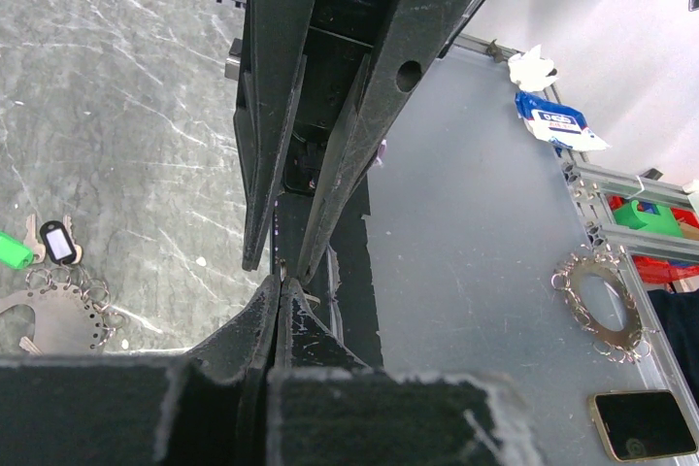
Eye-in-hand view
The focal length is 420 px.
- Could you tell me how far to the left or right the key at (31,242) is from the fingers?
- Left 24.6 centimetres
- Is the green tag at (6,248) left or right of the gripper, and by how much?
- Left 26.2 centimetres
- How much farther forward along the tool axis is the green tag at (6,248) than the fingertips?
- ~14.5 centimetres
